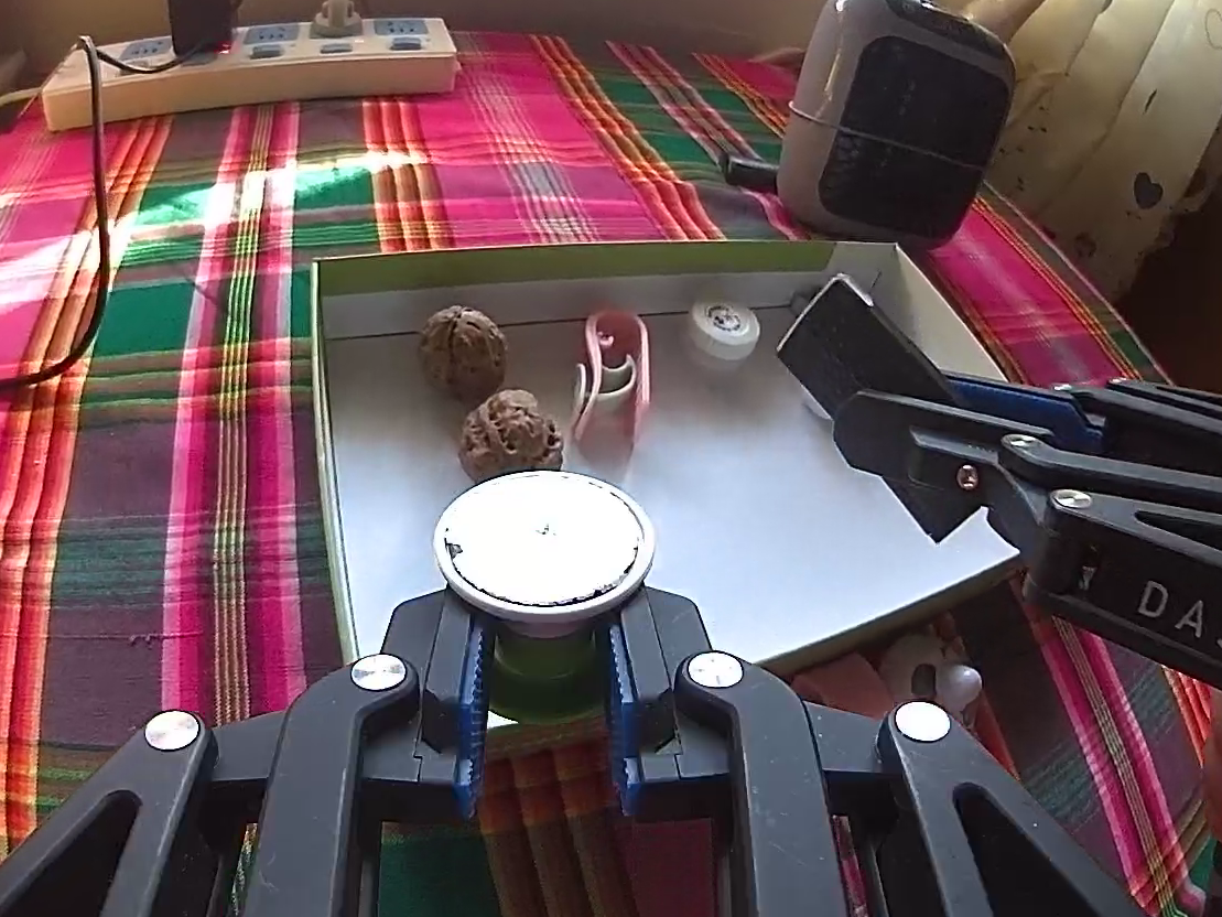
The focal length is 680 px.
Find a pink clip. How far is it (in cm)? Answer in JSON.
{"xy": [616, 370], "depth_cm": 21.6}
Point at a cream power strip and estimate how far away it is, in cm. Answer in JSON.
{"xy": [402, 52], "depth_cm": 35.6}
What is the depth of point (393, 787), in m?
0.07
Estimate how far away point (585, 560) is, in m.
0.10
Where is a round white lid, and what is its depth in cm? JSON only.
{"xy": [542, 550], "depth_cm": 9.9}
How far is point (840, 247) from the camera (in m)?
0.26
